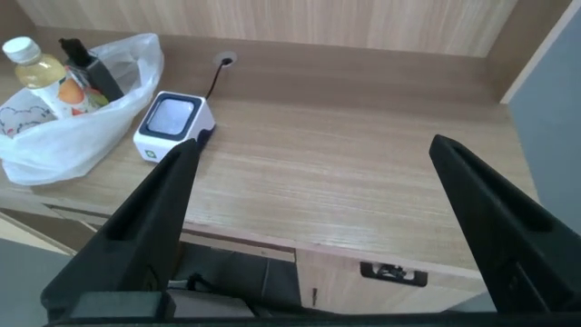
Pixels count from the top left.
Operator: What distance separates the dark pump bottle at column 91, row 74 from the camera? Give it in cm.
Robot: 52.9 centimetres
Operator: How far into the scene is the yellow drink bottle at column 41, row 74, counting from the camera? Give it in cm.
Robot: 44.6 centimetres
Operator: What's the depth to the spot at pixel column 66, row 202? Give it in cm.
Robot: 46.9 centimetres
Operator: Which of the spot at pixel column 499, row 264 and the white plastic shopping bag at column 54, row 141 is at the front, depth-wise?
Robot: the spot at pixel column 499, row 264
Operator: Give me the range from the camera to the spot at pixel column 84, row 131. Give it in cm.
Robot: 47.9 centimetres
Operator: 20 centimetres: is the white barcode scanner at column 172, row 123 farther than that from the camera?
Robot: yes
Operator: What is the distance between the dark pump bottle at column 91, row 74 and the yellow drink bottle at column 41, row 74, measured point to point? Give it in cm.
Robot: 8.9 centimetres
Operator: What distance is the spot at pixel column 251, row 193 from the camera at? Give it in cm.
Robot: 45.1 centimetres
